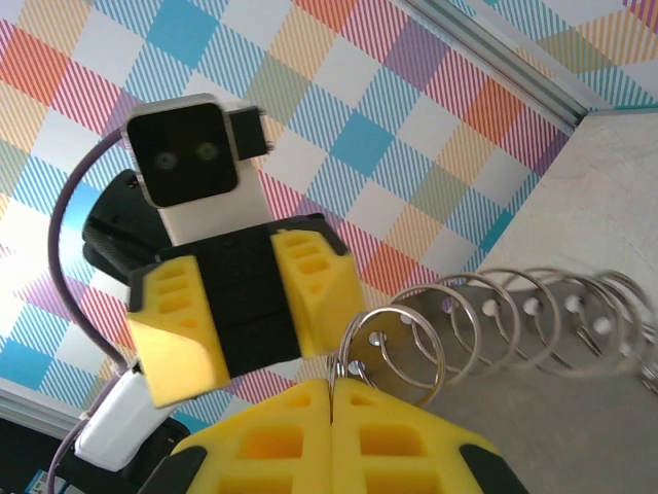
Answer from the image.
**What's the range from the camera to pixel (153, 259) in cm? Reply in plain English.**
25.4 centimeters, roughly.

**What's the range from the camera to pixel (210, 447) in cm? Reply in plain English.**
6.3 centimeters, roughly.

**What's the range from the camera to pixel (478, 34) in cm? Reply in plain English.**
66.4 centimeters, roughly.

